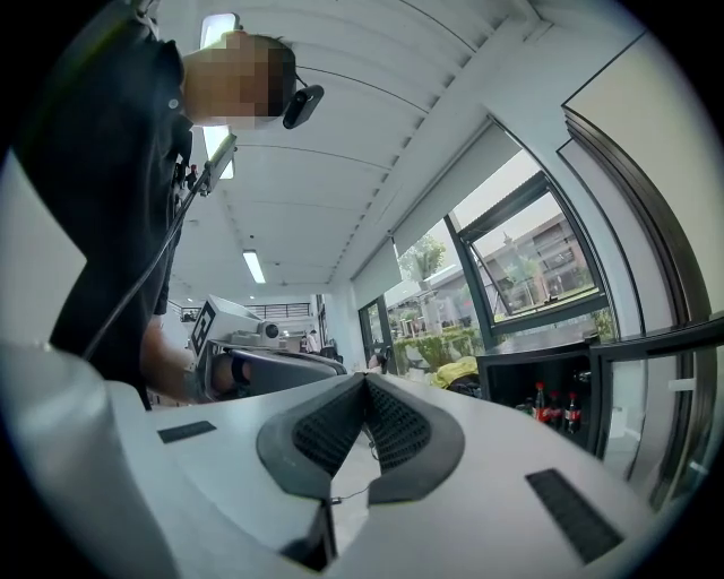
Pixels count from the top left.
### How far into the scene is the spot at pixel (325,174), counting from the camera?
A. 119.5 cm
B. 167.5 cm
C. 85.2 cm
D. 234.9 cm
B.

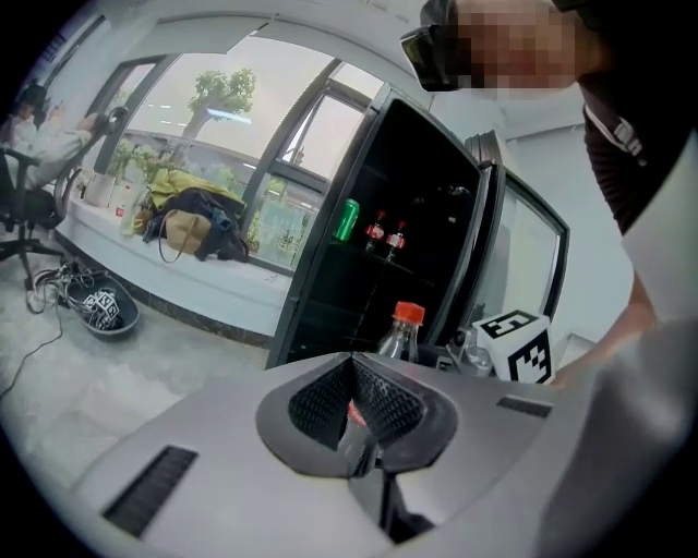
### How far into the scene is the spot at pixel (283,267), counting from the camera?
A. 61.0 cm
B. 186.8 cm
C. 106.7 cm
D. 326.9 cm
C.

